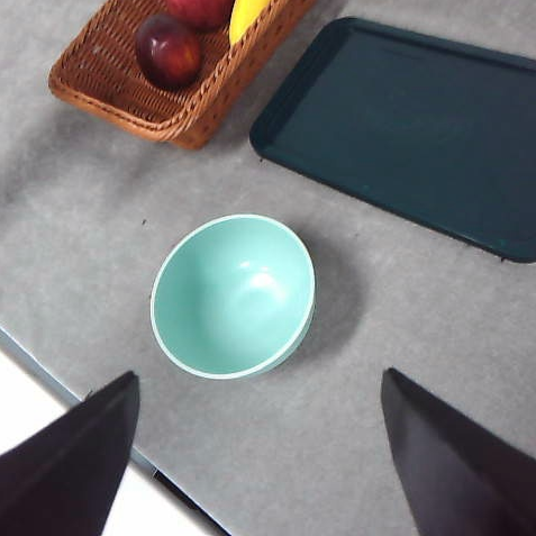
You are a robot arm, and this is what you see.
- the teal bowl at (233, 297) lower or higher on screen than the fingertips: higher
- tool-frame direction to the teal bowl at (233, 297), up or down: down
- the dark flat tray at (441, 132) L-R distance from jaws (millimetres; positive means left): -145
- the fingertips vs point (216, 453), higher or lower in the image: higher
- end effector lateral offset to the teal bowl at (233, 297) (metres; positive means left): +0.021
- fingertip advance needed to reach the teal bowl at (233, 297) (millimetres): 264
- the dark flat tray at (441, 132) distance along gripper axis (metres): 0.310
